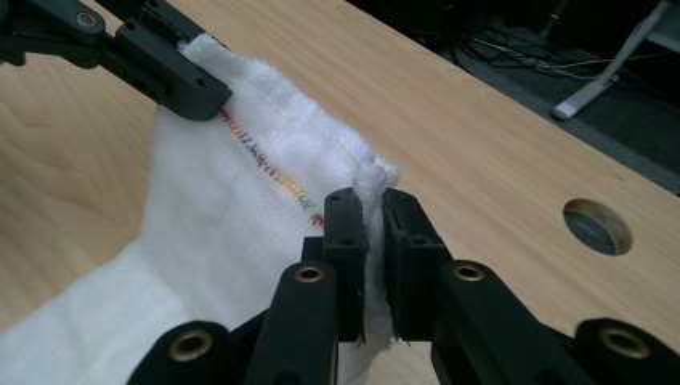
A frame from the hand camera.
Can you tell if the point at (77,279) is closer to the camera than the cloth at (241,209)?
A. Yes
B. No
Answer: B
Can you tell if the point at (387,204) is closer to the camera than the point at (215,117)?
A. Yes
B. No
Answer: A
Can you tell if the point at (526,124) is closer to the camera than the point at (93,135)?
A. No
B. Yes
Answer: A
Can you tell if the point at (616,273) is closer to the camera than the point at (669,161)?
A. Yes
B. No
Answer: A
